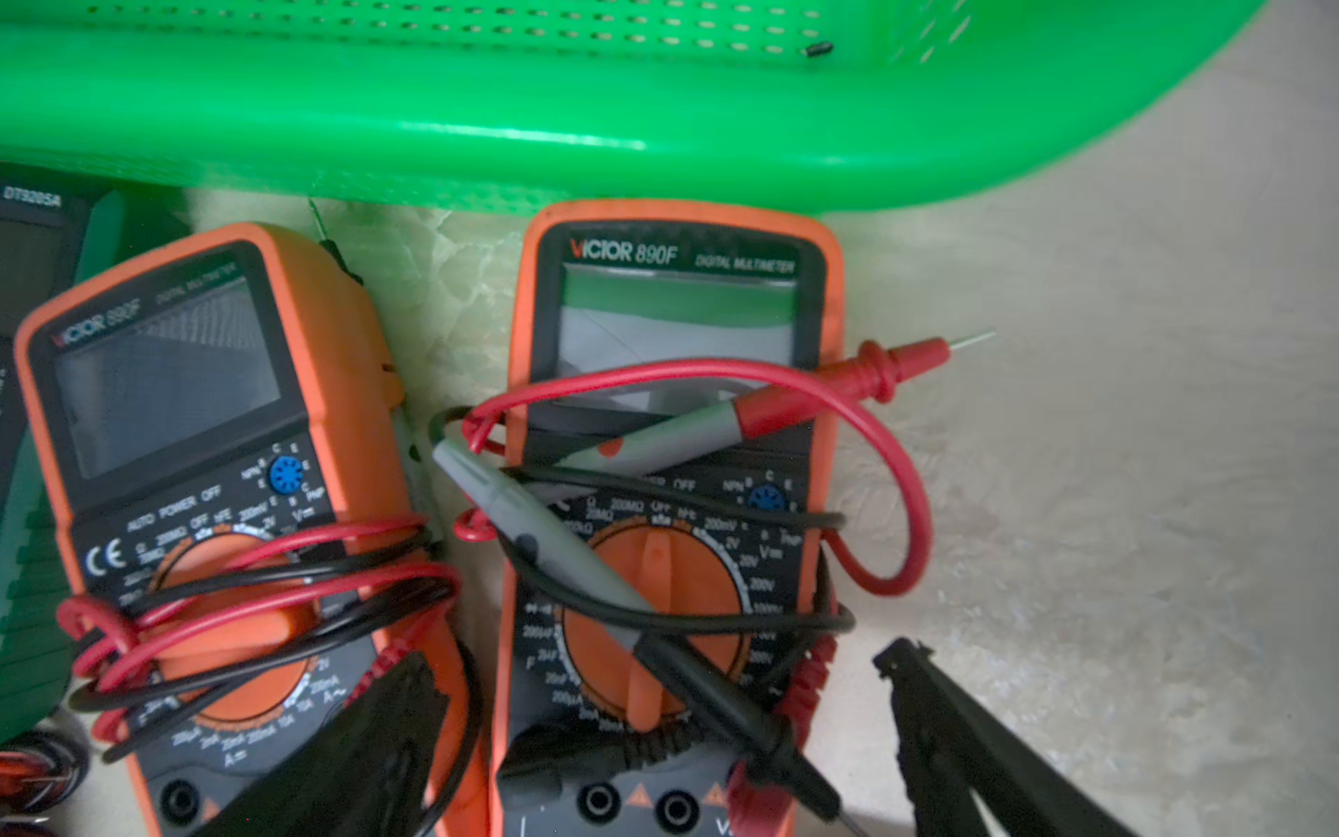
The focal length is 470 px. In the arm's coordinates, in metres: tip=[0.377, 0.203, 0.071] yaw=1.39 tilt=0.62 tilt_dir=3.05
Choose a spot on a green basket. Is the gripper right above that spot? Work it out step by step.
Green basket: at (513, 106)
Going straight down, the gripper lands at: (664, 683)
Offset right in the image ~ -0.028 m
Offset up in the image ~ 0.101 m
Image right, in the arm's axes = (cos(yaw), sin(yaw)) = (cos(1.39), sin(1.39)) = (0.180, 0.984)
Image up, in the arm's axes = (-sin(yaw), cos(yaw)) = (-0.984, 0.180)
Move = offset right * image right + offset up * image up = -0.028 * (0.180, 0.984) + 0.101 * (-0.984, 0.180) = (-0.104, -0.009) m
Target = tip + move = (0.377, 0.203) + (-0.104, -0.009) = (0.273, 0.194) m
Distance to move = sqrt((-0.104)**2 + (-0.009)**2) = 0.104 m
Lined up (within 0.02 m)? 0.104 >= 0.02, so no
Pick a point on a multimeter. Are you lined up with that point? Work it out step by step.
Multimeter: at (648, 280)
Going straight down, the gripper lands at: (664, 683)
Offset right in the image ~ -0.005 m
Offset up in the image ~ 0.083 m
Image right, in the arm's axes = (cos(yaw), sin(yaw)) = (cos(1.39), sin(1.39)) = (0.180, 0.984)
Image up, in the arm's axes = (-sin(yaw), cos(yaw)) = (-0.984, 0.180)
Move = offset right * image right + offset up * image up = -0.005 * (0.180, 0.984) + 0.083 * (-0.984, 0.180) = (-0.083, 0.010) m
Target = tip + move = (0.377, 0.203) + (-0.083, 0.010) = (0.294, 0.213) m
Distance to move = sqrt((-0.083)**2 + 0.010**2) = 0.084 m
Lined up (within 0.02 m)? 0.084 >= 0.02, so no
